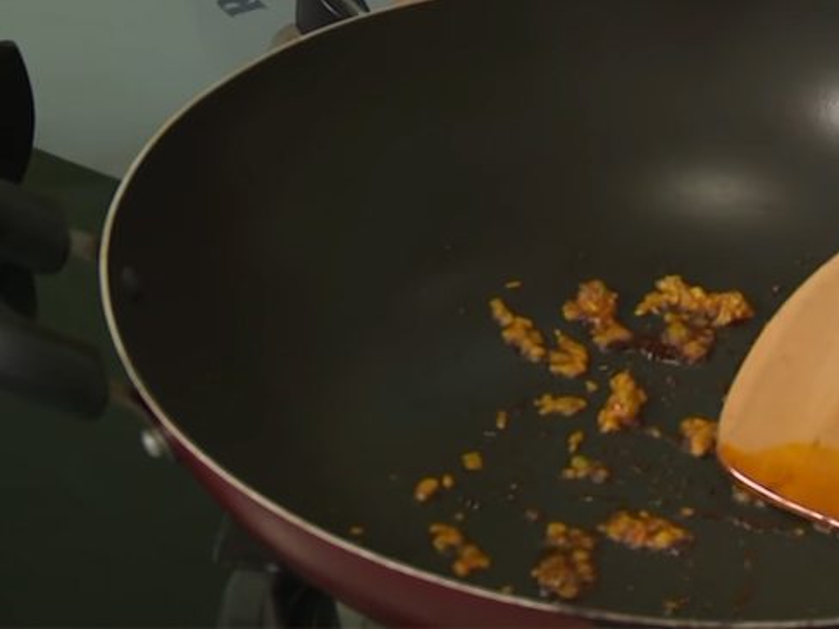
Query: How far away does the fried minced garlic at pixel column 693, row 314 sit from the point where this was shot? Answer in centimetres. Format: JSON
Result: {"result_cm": 62.8}
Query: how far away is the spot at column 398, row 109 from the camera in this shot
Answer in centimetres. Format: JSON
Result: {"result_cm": 64.2}
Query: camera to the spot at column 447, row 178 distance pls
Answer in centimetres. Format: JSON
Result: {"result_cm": 64.8}
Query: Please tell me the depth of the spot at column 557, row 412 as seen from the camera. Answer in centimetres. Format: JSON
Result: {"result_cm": 59.3}
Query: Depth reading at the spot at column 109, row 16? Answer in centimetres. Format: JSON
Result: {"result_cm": 78.6}
